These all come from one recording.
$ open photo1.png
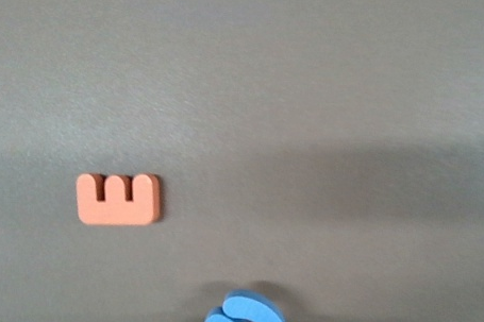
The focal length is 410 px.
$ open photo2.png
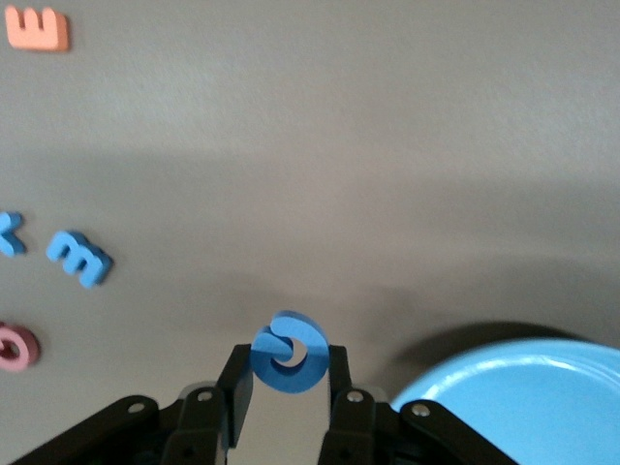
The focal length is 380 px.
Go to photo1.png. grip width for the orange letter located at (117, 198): 2.0 cm
